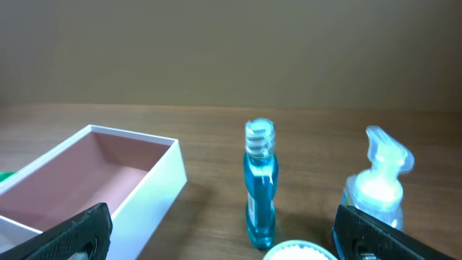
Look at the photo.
the teal bottle located at column 260, row 159 left-right offset	0.033 m to the right.
gripper advance to level with the teal bottle located at column 260, row 159	0.141 m.
